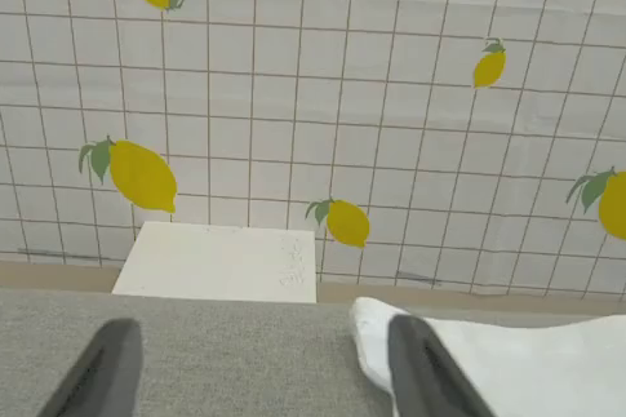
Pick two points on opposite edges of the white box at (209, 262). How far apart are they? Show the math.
Physical size ≈ 22.0 cm
Edges: (129, 257), (315, 269)
Size in pixels = √((315 − 129)² + (269 − 257)²) = 186 px
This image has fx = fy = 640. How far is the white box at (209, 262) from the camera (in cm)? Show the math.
Distance from the camera = focal length × physical size ÷ size in pixels = 640 × 22.0 ÷ 186 = 75.7 cm
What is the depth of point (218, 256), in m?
0.764
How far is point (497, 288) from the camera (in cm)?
84.0
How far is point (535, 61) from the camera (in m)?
0.682
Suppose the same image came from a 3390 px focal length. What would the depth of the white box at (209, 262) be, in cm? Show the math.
Distance from the camera = focal length × physical size ÷ size in pixels = 3390 × 22.0 ÷ 186 = 401.0 cm
